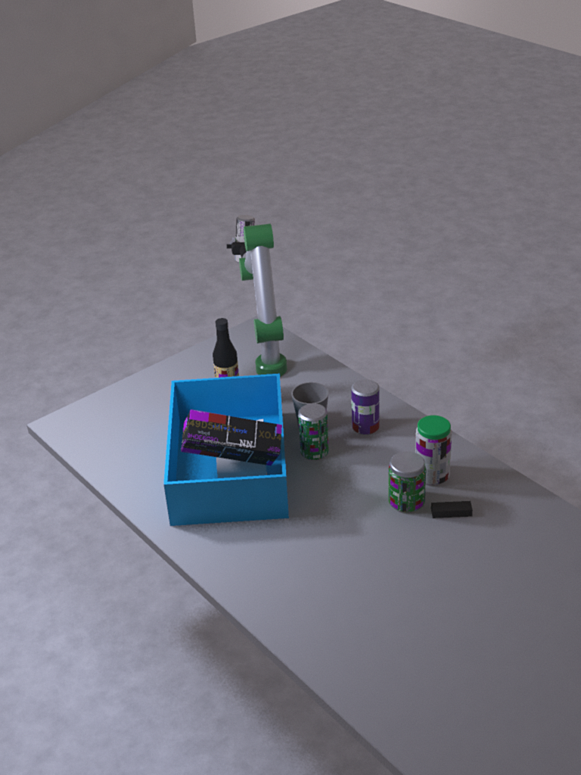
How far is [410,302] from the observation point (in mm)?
4515

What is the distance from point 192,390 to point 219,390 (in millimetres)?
66

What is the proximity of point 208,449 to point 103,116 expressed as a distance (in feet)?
14.66

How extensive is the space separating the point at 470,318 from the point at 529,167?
1479 mm

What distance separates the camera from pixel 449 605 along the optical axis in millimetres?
2143

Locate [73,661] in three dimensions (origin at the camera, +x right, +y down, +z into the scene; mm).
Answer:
(-611, 770, 3047)

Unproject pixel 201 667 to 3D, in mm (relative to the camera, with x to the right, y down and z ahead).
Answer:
(-246, 777, 3008)

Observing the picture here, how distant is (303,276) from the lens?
472.9 centimetres

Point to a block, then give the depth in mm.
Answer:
(452, 509), 2337 mm

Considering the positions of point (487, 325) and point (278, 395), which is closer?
point (278, 395)

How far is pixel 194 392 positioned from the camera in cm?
261.9

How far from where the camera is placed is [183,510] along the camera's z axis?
234.2 centimetres

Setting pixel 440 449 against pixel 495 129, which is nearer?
pixel 440 449

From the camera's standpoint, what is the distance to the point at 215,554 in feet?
7.51

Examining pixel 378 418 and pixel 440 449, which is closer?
pixel 440 449

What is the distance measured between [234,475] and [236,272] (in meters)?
2.48

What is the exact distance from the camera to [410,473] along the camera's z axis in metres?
2.30

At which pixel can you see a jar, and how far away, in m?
(434, 447), 2.364 m

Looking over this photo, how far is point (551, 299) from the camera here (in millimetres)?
4481
